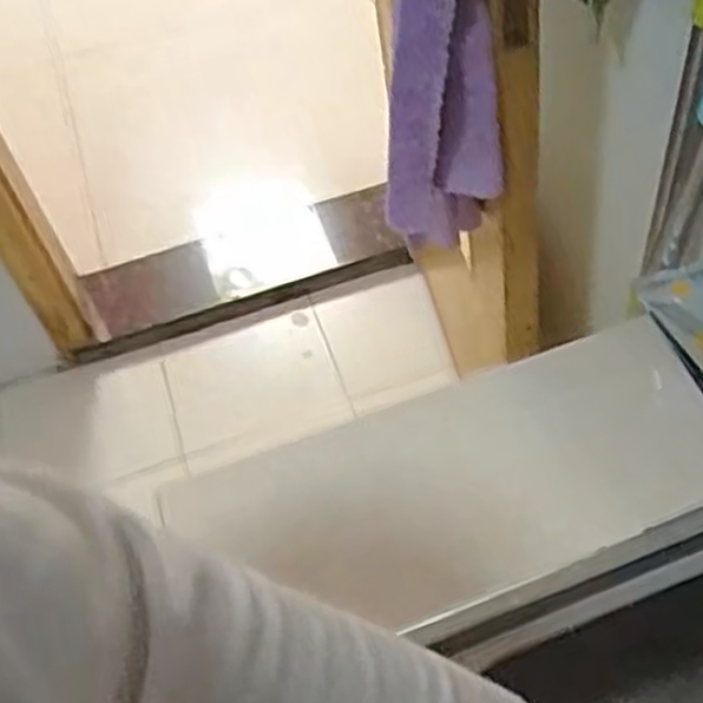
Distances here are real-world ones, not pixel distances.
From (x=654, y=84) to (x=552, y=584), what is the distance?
1.654ft

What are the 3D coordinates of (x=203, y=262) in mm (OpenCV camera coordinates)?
(-308, -190, 2037)

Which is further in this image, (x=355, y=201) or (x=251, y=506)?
(x=355, y=201)

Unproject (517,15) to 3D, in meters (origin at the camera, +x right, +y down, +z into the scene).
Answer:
(0.132, -0.267, 0.732)

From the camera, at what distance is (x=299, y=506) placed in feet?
2.311

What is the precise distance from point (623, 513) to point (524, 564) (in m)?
0.081

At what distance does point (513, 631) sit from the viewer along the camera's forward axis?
1.952 feet

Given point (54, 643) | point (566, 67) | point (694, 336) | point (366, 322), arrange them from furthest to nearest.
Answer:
point (366, 322)
point (566, 67)
point (694, 336)
point (54, 643)

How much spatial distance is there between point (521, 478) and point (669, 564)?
13.4 cm

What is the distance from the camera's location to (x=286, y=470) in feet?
2.328

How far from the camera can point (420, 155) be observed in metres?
0.839

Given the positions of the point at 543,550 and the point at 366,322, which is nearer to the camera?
the point at 543,550

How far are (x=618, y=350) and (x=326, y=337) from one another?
127.8cm

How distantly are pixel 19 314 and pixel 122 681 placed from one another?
1942 millimetres

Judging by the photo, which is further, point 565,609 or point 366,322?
point 366,322

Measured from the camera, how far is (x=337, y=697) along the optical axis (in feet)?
1.098

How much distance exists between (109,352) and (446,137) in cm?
131.1

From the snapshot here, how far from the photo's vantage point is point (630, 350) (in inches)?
27.25

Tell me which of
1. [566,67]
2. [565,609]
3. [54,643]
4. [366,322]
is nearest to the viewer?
[54,643]

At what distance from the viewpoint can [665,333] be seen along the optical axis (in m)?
0.687

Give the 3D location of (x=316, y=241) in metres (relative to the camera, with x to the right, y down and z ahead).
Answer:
(-0.074, -0.248, 2.122)

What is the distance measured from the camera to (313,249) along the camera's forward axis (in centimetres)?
208.9

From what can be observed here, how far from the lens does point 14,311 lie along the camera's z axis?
6.983 feet
